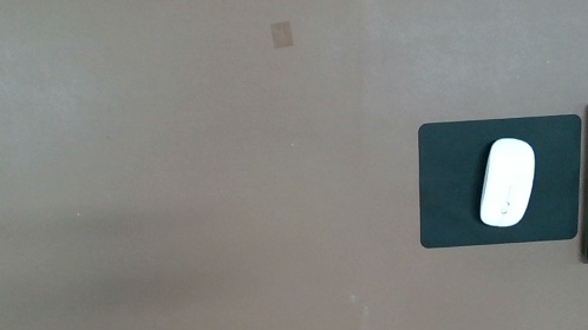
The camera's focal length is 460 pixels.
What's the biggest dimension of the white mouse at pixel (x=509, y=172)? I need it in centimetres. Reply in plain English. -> Roughly 11.2 cm at its longest.
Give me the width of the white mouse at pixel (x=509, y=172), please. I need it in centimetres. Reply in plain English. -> About 6.0 cm.
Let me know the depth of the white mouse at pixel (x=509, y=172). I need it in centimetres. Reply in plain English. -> Roughly 56.5 cm.
